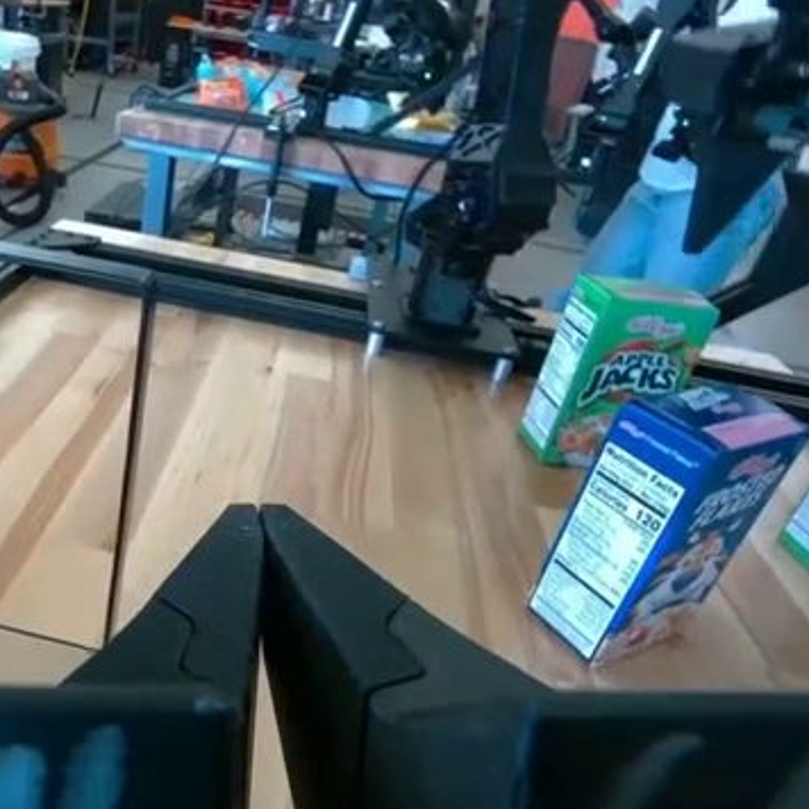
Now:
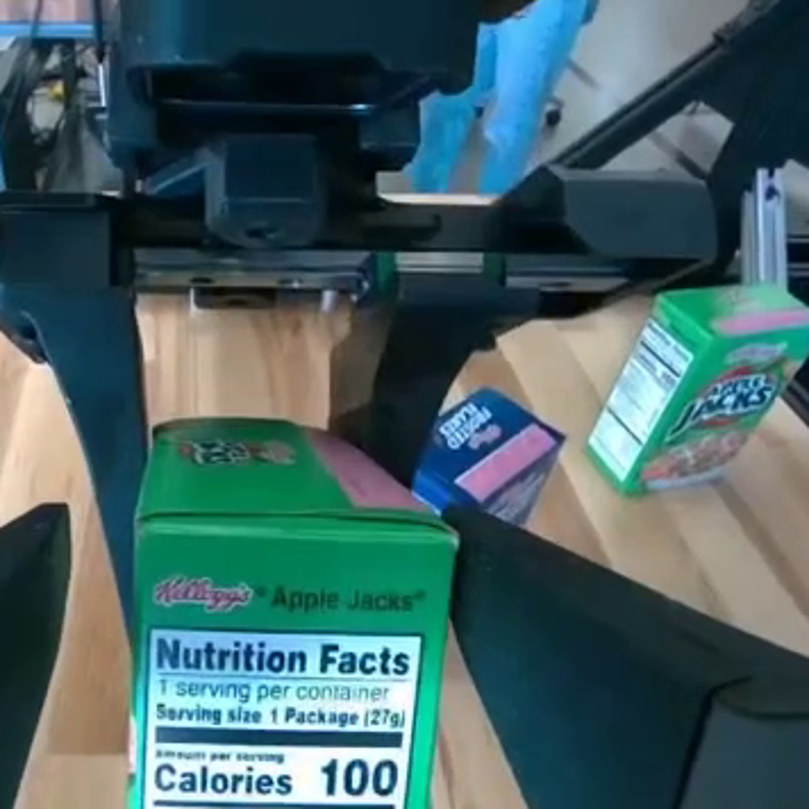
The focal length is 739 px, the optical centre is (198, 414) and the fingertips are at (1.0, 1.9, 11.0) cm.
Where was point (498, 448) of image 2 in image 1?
[743, 418]
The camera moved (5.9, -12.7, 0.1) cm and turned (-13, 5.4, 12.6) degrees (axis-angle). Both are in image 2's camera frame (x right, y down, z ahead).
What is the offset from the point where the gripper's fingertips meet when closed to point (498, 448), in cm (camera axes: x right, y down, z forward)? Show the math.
Same point in image 1: (743, 418)
Lens distortion: small
With the camera's turn undone = (743, 418) rotated by (13, -5.4, -12.6) degrees = (632, 143)
Shift in y = 143 - 448 = -305 px
Pixels from centre = 143 - 414 = -271 px
Depth = (focal length * move down - pixels from centre * move ahead) / shift = (739 * (-12.7) - (-271) * 0.1) / (-305) = (-9385.3 - (-27.1)) / (-305) = -9358.2 / (-305) = 30.7 cm
Right of the camera = (x - centre x) * depth / focal length = (498 - 198) * 30.7 / 739 = 12.5 cm
Down from the camera = (y - centre y) * depth / focal length = (448 - 414) * 30.7 / 739 = 1.4 cm
Offset = (right, down, depth) - fingertips = (12.5, 1.4, 30.7) - (1.0, 1.9, 11.0) = (11.5, -0.5, 19.7) cm
Between the fingers? no
